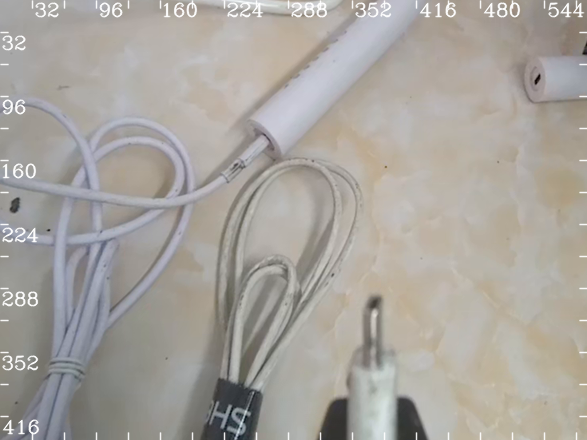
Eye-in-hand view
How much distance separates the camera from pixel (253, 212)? Roughly 26 cm.
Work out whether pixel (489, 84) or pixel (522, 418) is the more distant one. Pixel (489, 84).
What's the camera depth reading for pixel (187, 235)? Roughly 26 cm.
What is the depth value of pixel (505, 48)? Roughly 31 cm.
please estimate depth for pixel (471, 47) Roughly 31 cm.
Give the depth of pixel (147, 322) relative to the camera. Roughly 25 cm.
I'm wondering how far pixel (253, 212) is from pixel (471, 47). Roughly 17 cm.
